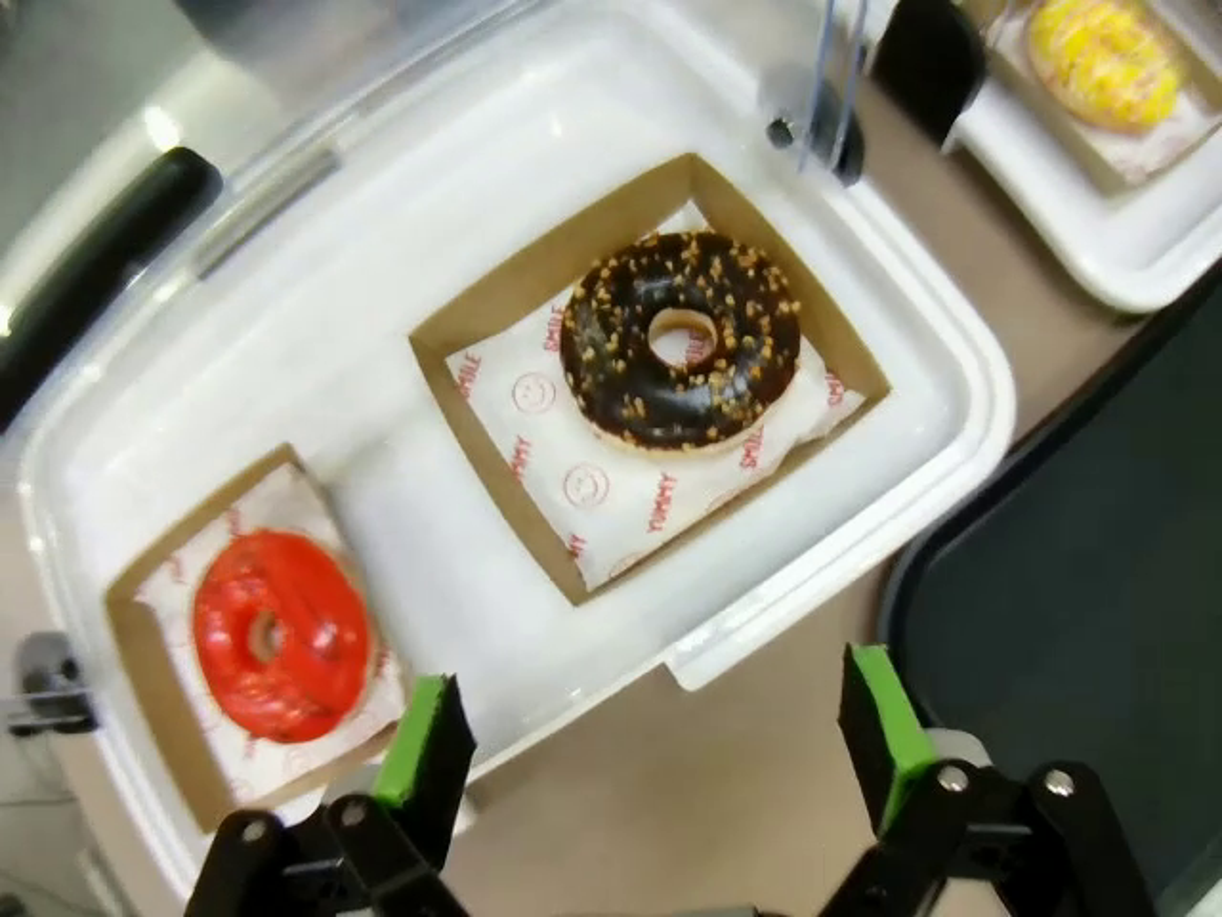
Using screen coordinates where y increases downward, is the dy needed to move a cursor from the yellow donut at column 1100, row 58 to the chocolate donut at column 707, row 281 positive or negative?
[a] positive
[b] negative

a

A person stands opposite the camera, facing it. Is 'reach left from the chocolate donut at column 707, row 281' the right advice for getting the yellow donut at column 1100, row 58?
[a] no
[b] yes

b

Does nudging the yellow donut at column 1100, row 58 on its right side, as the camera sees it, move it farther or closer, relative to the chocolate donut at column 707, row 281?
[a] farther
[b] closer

b

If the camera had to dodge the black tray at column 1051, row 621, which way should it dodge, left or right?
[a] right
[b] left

b

